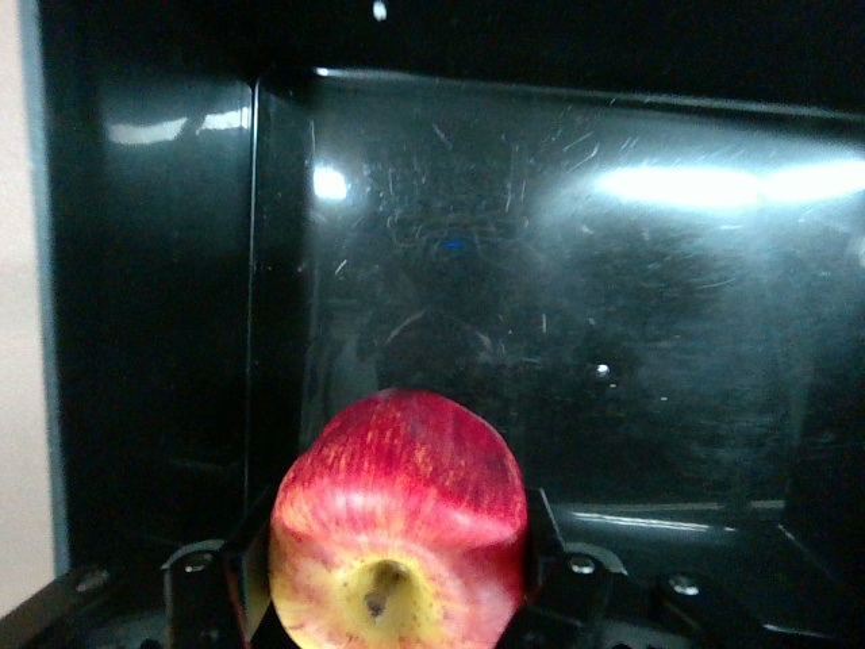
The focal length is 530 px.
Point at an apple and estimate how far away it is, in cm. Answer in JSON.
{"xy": [400, 513], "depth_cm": 11.5}
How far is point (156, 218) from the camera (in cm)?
15.5
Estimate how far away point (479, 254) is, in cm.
21.3
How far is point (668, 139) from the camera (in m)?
0.200
